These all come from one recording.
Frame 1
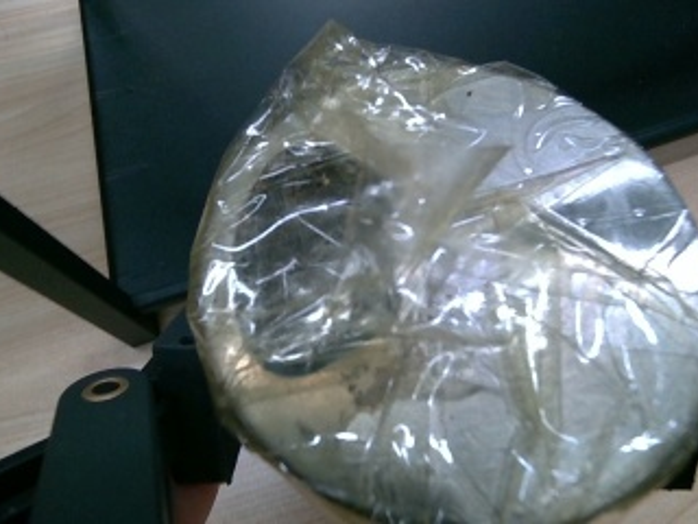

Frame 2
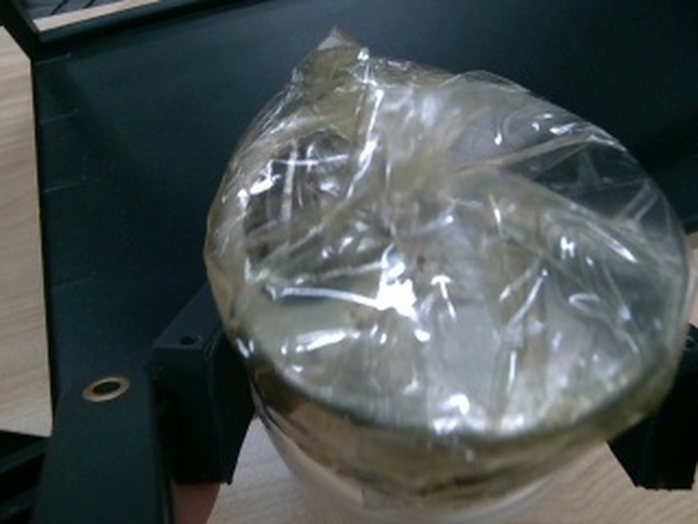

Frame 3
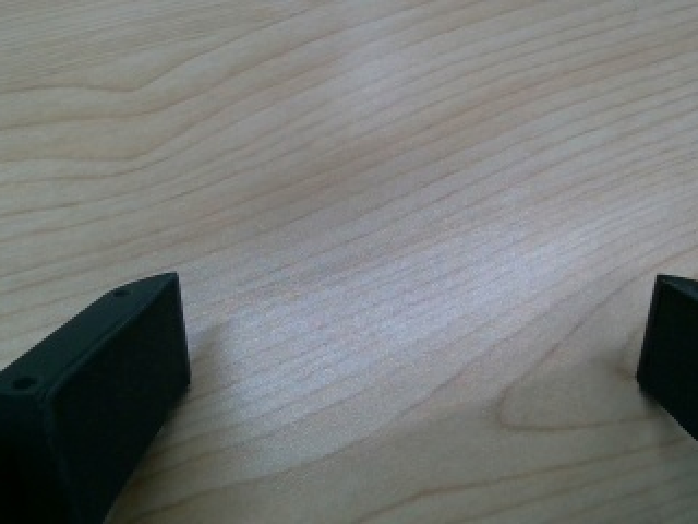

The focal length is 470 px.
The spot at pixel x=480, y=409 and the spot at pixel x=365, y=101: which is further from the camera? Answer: spot at pixel x=365, y=101
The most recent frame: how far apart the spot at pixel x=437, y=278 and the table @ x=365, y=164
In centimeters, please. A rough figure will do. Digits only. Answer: 4
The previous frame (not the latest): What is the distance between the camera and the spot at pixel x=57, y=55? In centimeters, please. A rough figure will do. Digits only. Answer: 23
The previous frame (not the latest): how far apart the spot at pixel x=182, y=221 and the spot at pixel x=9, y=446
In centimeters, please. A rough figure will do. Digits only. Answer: 10
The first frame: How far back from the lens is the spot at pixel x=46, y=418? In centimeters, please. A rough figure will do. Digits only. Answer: 16
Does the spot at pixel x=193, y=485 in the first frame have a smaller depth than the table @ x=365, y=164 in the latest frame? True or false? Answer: True
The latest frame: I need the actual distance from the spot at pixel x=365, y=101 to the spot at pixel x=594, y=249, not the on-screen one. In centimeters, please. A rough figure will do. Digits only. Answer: 7
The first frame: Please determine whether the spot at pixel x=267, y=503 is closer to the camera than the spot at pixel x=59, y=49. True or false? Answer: True
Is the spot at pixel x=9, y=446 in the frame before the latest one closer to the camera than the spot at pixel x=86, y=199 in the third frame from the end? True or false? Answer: True
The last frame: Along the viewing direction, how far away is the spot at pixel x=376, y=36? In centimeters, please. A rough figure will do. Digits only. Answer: 14
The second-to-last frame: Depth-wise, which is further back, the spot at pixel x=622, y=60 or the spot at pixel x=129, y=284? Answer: spot at pixel x=622, y=60
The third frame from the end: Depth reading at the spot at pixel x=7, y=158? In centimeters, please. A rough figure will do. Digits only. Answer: 21
